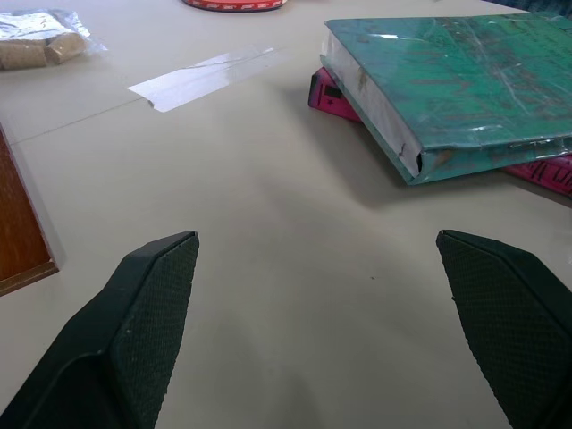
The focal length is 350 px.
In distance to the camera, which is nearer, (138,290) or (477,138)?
(138,290)

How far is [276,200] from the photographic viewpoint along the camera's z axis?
21.0 cm

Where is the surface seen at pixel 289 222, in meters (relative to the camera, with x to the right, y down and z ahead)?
(0.002, 0.003, 0.198)

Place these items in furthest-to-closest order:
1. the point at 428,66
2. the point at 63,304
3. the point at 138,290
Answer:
the point at 428,66 → the point at 63,304 → the point at 138,290

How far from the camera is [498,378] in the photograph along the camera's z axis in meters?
0.07

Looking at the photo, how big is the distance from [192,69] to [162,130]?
0.350 feet

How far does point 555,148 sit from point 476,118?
5.5 cm

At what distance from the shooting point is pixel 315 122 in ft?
0.92

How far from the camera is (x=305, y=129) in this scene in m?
0.27

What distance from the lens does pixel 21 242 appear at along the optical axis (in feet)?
0.57

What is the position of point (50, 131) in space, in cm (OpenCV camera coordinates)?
(-16.8, -6.0, 24.8)

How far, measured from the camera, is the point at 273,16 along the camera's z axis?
1.524 feet

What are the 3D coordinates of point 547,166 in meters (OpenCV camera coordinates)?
(0.167, -0.031, 0.222)

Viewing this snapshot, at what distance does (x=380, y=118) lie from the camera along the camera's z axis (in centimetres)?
21.9

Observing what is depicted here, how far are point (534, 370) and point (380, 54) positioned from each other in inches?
9.16

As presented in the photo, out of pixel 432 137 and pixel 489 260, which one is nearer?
pixel 489 260

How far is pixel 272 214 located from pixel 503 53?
225 millimetres

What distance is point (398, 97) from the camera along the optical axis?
21.1 centimetres

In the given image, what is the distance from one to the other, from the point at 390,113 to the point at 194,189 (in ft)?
0.41

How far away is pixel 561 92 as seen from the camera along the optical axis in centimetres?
23.4

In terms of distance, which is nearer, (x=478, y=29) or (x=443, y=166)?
(x=443, y=166)

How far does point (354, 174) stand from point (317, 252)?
7.4 centimetres

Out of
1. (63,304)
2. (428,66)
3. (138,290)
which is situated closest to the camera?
(138,290)
